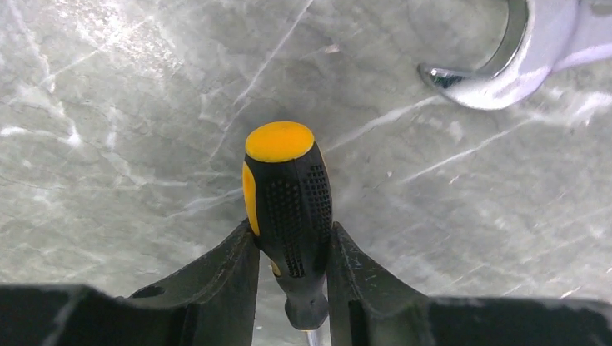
**How far off is the surface at (355,215) from whoever took this picture in centimetres? Leave out the unit.**
15.6

**Farther one, the surface at (598,288) or the surface at (391,33)?**
surface at (598,288)

**Could you estimate how far the surface at (308,36) is from the camera in centimetres? Leave out the unit.**
11.6

**Give the depth of the surface at (258,90) relative to the camera. I need it in centimetres. Leave out the unit.**
12.3

